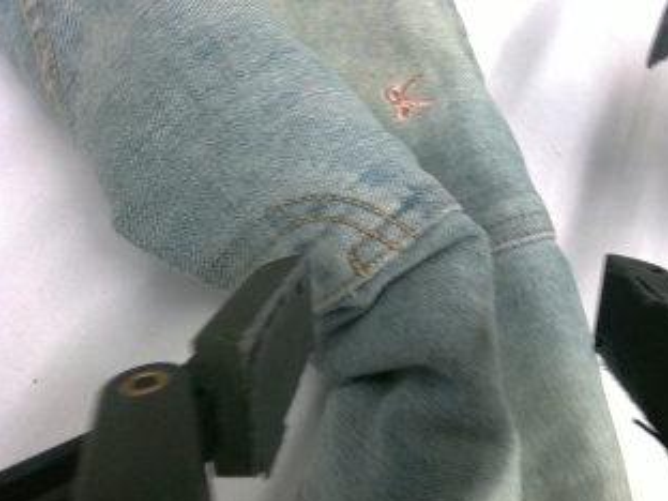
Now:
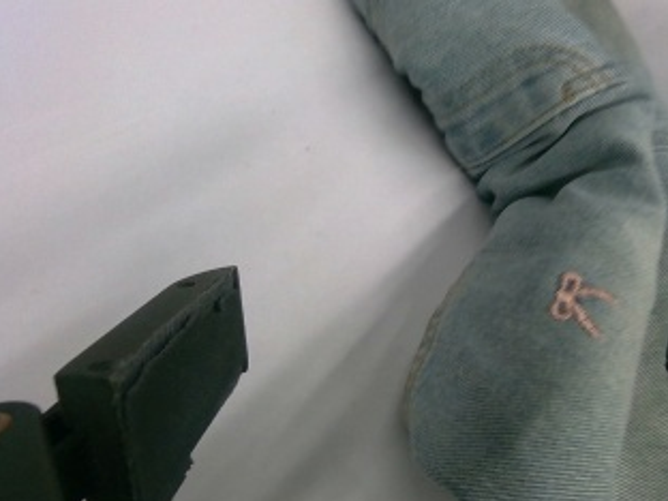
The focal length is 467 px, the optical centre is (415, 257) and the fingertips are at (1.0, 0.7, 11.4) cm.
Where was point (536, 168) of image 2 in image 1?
[349, 349]
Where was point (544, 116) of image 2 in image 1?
[337, 293]
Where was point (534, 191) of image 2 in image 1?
[356, 377]
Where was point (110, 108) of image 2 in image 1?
out of view
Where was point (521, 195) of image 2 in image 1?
[342, 382]
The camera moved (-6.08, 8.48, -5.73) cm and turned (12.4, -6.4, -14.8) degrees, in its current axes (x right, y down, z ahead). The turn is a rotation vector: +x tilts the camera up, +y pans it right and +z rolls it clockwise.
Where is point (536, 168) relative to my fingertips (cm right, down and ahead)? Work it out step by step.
Same point in image 1: (349, 349)
Lens distortion: small
Without the rotation = (349, 349) rotated by (-12.4, 6.4, 14.8) degrees = (363, 443)
Parallax in y = 443 − 168 = 275 px
Pixels from centre = 443 − 257 = 186 px
Depth = (focal length × move down − pixels from centre × move ahead) ÷ parallax = (467 × 8.48 − 186 × (-5.73)) ÷ 275 = (3960.16 − (-1065.78)) ÷ 275 = 5025.94 ÷ 275 = 18.3 cm
Right of the camera = (x − centre x) × depth ÷ focal length = (536 − 415) × 18.3 ÷ 467 = 4.7 cm
Down from the camera = (y − centre y) × depth ÷ focal length = (168 − 257) × 18.3 ÷ 467 = -3.5 cm
From the fingertips = (right, down, depth) − fingertips = (4.7, -3.5, 18.3) − (1.0, 0.7, 11.4) = (3.7, -4.2, 6.9) cm
Between the fingers? no
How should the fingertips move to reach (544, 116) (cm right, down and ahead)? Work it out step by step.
Same point in image 1: (337, 293)
Lens distortion: small
Without the rotation = (337, 293) rotated by (-12.4, 6.4, 14.8) degrees = (368, 380)
Parallax in y = 380 − 116 = 264 px
Pixels from centre = 380 − 257 = 123 px
Depth = (focal length × move down − pixels from centre × move ahead) ÷ parallax = (467 × 8.48 − 123 × (-5.73)) ÷ 264 = (3960.16 − (-704.79)) ÷ 264 = 4664.95 ÷ 264 = 17.7 cm
Right of the camera = (x − centre x) × depth ÷ focal length = (544 − 415) × 17.7 ÷ 467 = 4.9 cm
Down from the camera = (y − centre y) × depth ÷ focal length = (116 − 257) × 17.7 ÷ 467 = -5.3 cm
From the fingertips = (right, down, depth) − fingertips = (4.9, -5.3, 17.7) − (1.0, 0.7, 11.4) = (3.9, -6.0, 6.3) cm
Between the fingers? no
